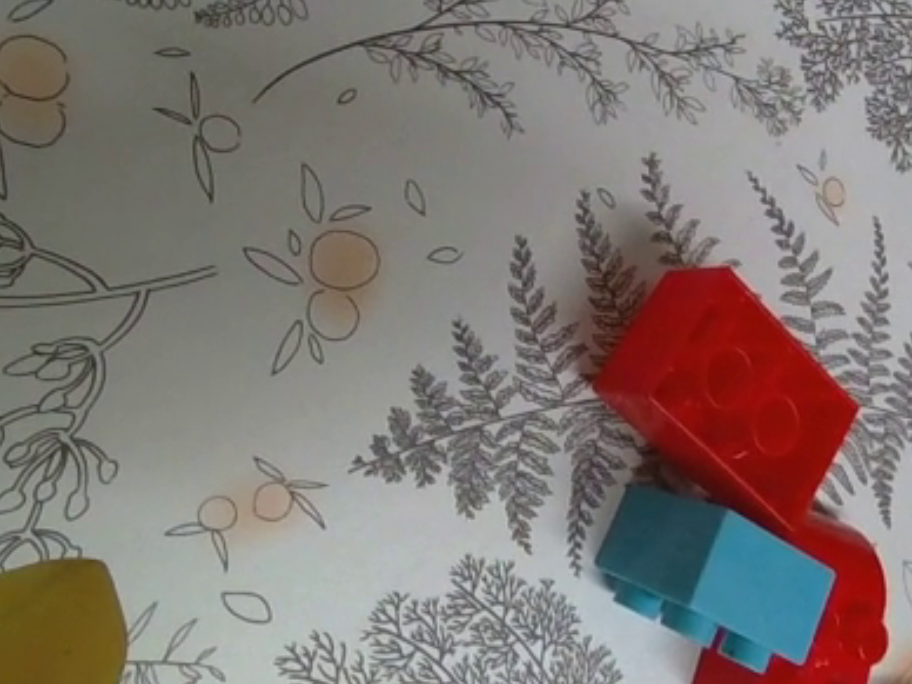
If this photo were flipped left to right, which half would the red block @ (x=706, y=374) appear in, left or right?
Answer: Left.
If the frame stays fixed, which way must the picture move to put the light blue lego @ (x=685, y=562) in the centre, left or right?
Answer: Left.
